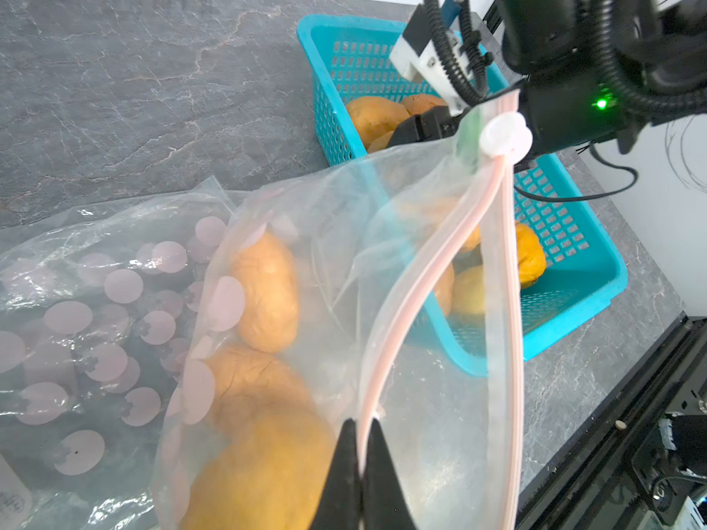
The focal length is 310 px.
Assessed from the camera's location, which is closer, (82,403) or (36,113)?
(82,403)

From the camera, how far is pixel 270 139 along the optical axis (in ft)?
1.179

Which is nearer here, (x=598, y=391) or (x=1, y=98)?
(x=1, y=98)

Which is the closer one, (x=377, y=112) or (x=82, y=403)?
(x=82, y=403)

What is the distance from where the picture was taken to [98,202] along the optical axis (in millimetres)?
261

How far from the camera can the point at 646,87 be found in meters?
0.163

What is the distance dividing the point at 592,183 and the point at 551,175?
32.4cm

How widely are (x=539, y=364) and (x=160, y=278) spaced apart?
1.347ft

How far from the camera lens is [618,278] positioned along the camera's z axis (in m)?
0.307

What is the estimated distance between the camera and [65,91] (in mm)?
300

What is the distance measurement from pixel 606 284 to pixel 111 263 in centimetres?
44.4

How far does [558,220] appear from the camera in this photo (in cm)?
35.6

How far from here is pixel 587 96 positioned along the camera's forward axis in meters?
0.185

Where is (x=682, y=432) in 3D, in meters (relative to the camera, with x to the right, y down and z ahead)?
(0.399, 0.190, 0.358)

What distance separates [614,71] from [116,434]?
0.378 m

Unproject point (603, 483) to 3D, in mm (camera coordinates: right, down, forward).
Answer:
(278, 227, 330)

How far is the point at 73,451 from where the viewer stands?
0.199 metres
